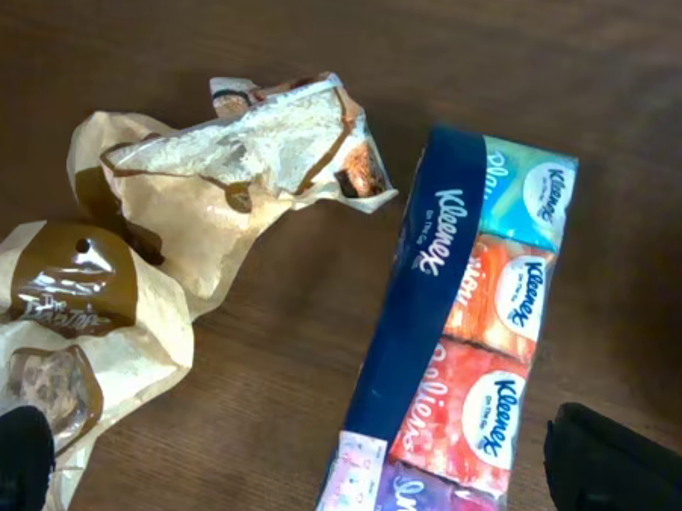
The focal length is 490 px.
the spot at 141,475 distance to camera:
0.236 meters.
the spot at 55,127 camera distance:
0.310 meters.
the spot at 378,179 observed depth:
0.256 meters.
